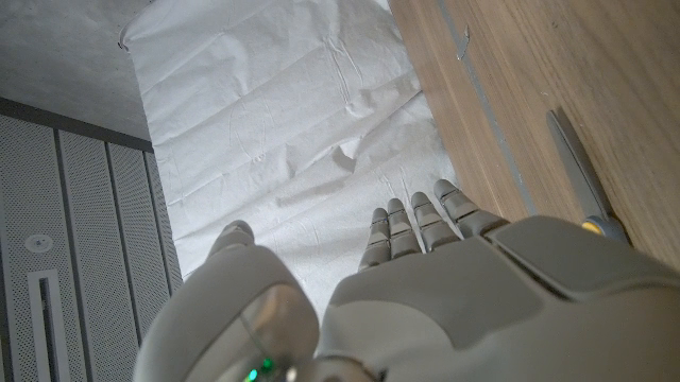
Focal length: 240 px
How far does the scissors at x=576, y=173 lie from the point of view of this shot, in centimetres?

19.0

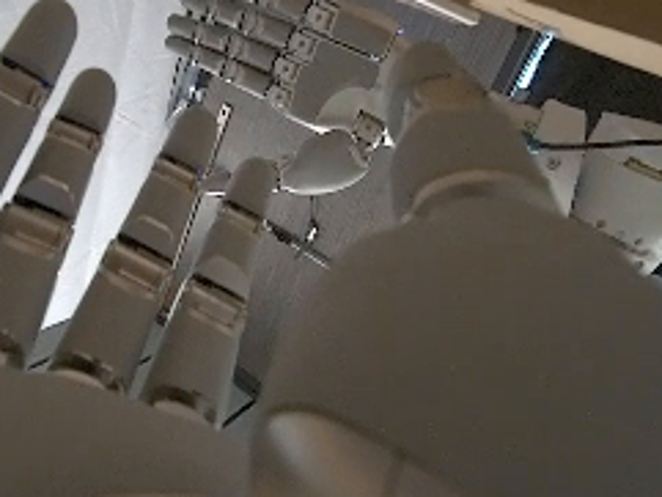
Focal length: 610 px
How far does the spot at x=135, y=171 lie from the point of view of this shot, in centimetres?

116.9

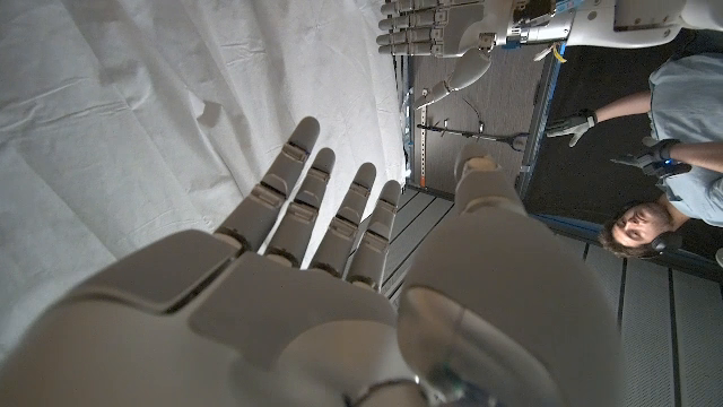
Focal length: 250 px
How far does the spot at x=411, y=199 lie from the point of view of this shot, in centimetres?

255.2

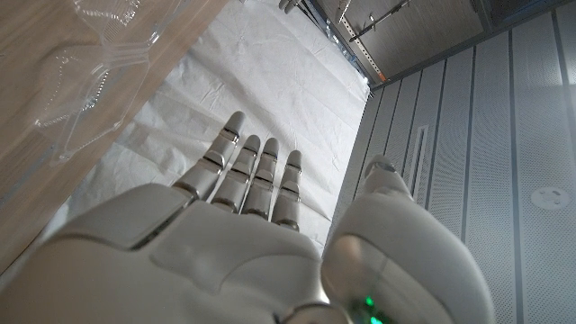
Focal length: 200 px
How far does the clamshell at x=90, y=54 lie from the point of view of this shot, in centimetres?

25.6

